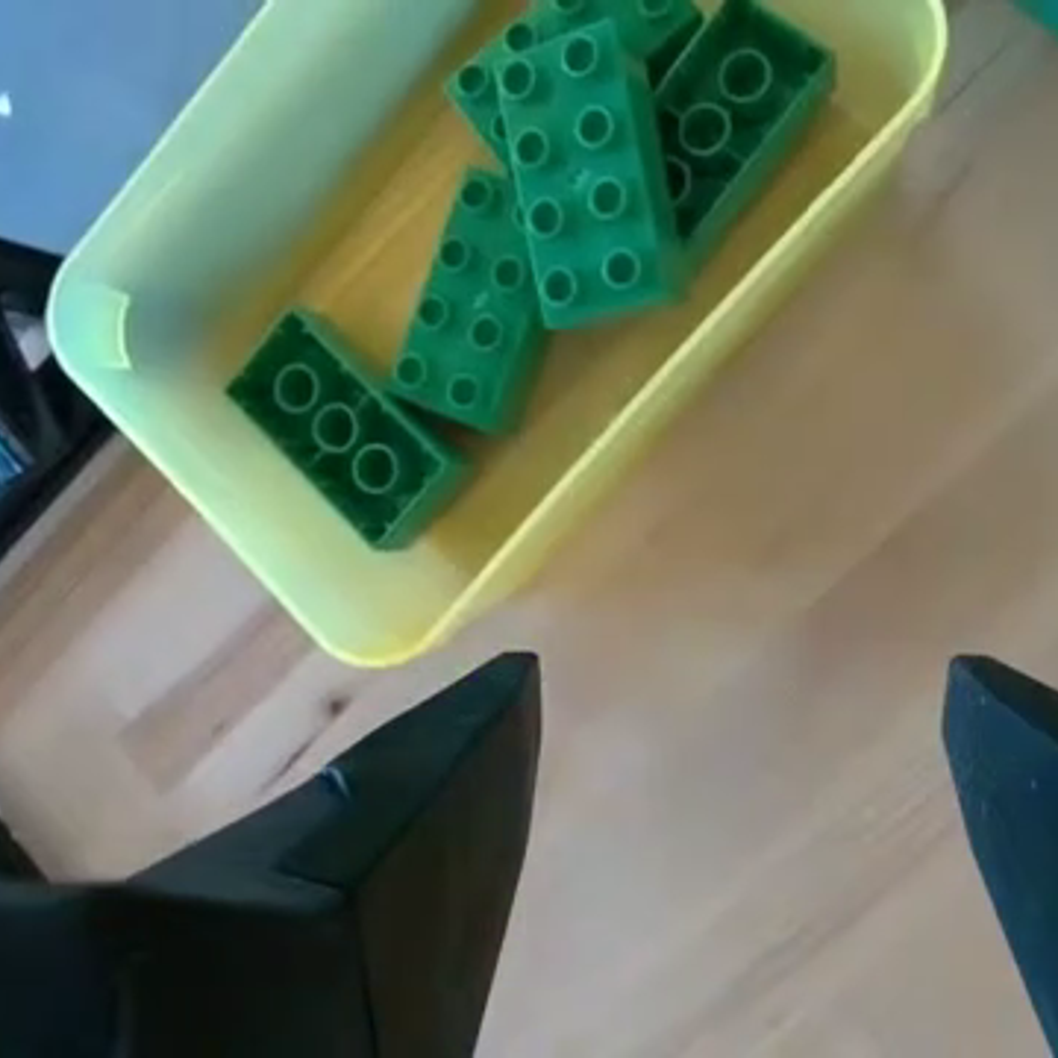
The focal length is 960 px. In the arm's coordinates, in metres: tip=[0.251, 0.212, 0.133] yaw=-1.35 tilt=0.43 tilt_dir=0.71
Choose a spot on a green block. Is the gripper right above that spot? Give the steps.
Green block: at (351, 439)
Spot straight below the gripper: (829, 626)
Offset right in the picture ≈ -0.126 m
Offset up in the picture ≈ 0.049 m
Picture right, in the arm's axes = (cos(yaw), sin(yaw)) = (cos(-1.35), sin(-1.35)) = (0.219, -0.976)
Picture up, in the arm's axes = (-sin(yaw), cos(yaw)) = (0.976, 0.219)
Move = offset right × picture right + offset up × picture up = -0.126 × (0.219, -0.976) + 0.049 × (0.976, 0.219) = (0.020, 0.134) m
New position = tip + move = (0.251, 0.212) + (0.020, 0.134) = (0.271, 0.346) m
Length of the move = √(0.020² + 0.134²) = 0.135 m
Lined up (within 0.02 m)? 0.135 ≥ 0.02, so no
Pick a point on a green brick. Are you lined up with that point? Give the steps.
Green brick: at (474, 339)
Spot straight below the gripper: (829, 626)
Offset right in the picture ≈ -0.087 m
Offset up in the picture ≈ 0.073 m
Picture right, in the arm's axes = (cos(yaw), sin(yaw)) = (cos(-1.35), sin(-1.35)) = (0.219, -0.976)
Picture up, in the arm's axes = (-sin(yaw), cos(yaw)) = (0.976, 0.219)
Move = offset right × picture right + offset up × picture up = -0.087 × (0.219, -0.976) + 0.073 × (0.976, 0.219) = (0.052, 0.101) m
New position = tip + move = (0.251, 0.212) + (0.052, 0.101) = (0.303, 0.313) m
Length of the move = √(0.052² + 0.101²) = 0.114 m
Lined up (within 0.02 m)? 0.114 ≥ 0.02, so no
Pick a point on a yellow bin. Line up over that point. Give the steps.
Yellow bin: at (277, 210)
Spot straight below the gripper: (829, 626)
Offset right in the picture ≈ -0.143 m
Offset up in the picture ≈ 0.110 m
Picture right, in the arm's axes = (cos(yaw), sin(yaw)) = (cos(-1.35), sin(-1.35)) = (0.219, -0.976)
Picture up, in the arm's axes = (-sin(yaw), cos(yaw)) = (0.976, 0.219)
Move = offset right × picture right + offset up × picture up = -0.143 × (0.219, -0.976) + 0.110 × (0.976, 0.219) = (0.076, 0.164) m
New position = tip + move = (0.251, 0.212) + (0.076, 0.164) = (0.327, 0.376) m
Length of the move = √(0.076² + 0.164²) = 0.181 m
Lined up to begin with (within 0.02 m)? 0.181 ≥ 0.02, so no
